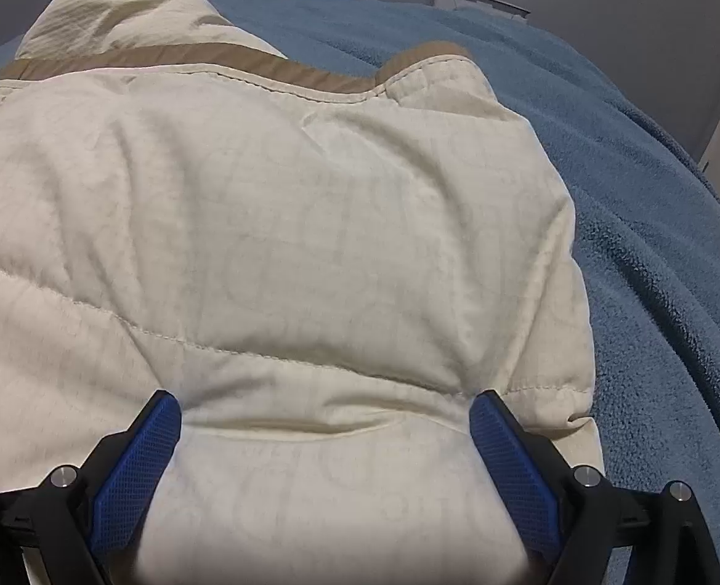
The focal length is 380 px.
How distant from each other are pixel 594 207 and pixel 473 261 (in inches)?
5.15

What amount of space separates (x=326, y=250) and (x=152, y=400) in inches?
2.79

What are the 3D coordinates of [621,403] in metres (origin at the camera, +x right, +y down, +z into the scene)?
(0.110, 0.045, 0.127)

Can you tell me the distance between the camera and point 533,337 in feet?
0.40

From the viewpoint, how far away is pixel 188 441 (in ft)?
0.34

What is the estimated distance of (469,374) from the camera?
0.395ft

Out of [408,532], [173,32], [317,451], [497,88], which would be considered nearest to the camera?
[408,532]

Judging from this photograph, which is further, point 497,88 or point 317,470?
point 497,88

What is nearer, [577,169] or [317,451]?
[317,451]

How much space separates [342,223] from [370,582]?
0.11m

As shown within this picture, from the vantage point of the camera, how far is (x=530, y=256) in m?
0.13

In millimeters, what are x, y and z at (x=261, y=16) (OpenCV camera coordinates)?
(-138, -415, 447)

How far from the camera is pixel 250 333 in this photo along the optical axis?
116mm

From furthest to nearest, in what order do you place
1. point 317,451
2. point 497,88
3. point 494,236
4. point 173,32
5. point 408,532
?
point 497,88
point 173,32
point 494,236
point 317,451
point 408,532

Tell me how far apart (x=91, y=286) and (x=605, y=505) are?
162 millimetres

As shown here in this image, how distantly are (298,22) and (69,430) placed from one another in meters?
0.53

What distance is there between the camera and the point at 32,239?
0.350 ft

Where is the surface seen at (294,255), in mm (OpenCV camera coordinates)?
(-21, -12, 120)

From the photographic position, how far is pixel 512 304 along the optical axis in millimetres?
125

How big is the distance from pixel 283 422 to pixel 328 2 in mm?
733

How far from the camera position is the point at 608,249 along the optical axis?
178 mm

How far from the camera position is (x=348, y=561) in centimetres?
7.7

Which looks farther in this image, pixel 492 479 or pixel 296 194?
pixel 296 194
